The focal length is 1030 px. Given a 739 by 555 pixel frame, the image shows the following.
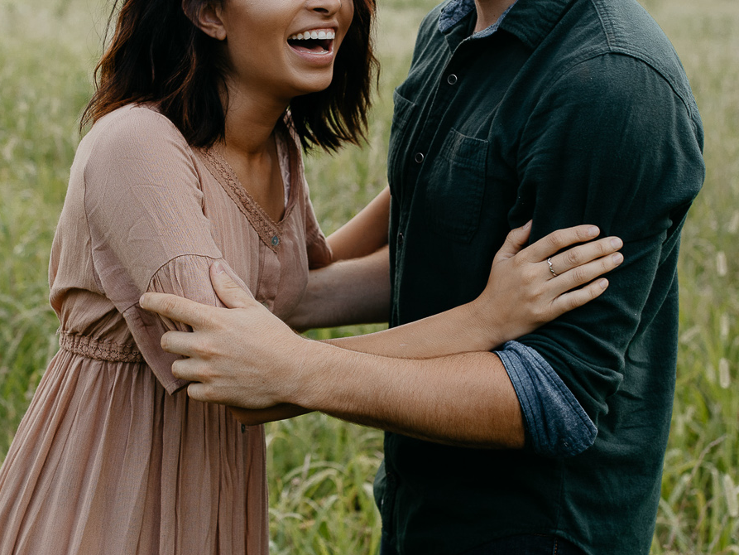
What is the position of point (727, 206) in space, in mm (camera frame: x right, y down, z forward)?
(2089, -429, 6197)

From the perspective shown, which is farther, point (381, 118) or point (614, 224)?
point (381, 118)

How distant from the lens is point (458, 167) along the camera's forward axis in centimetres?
193

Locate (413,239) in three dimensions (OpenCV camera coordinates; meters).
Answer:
(0.08, -0.08, 2.07)

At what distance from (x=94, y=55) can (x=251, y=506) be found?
991cm

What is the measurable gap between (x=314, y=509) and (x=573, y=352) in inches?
83.2

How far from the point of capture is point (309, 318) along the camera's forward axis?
2.33 m

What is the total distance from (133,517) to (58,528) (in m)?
0.14

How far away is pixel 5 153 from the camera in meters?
5.79

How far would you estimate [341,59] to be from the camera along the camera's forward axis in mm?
2315

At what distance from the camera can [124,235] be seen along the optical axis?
5.81ft

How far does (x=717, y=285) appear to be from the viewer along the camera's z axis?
17.0 feet

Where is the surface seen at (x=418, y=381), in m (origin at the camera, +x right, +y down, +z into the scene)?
(0.08, 0.17, 1.70)

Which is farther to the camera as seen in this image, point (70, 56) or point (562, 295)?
point (70, 56)

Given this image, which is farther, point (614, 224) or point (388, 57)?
point (388, 57)

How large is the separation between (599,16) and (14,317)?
321 cm

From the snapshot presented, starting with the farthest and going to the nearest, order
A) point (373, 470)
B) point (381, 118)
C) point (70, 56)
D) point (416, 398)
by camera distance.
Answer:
1. point (70, 56)
2. point (381, 118)
3. point (373, 470)
4. point (416, 398)

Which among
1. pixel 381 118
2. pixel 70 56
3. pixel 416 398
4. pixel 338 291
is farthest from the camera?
pixel 70 56

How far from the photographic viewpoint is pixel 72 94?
29.0 ft

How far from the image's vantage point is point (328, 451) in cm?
389

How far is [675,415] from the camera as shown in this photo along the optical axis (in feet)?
13.6

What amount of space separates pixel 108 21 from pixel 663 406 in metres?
1.43

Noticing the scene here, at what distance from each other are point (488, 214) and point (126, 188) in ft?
2.17
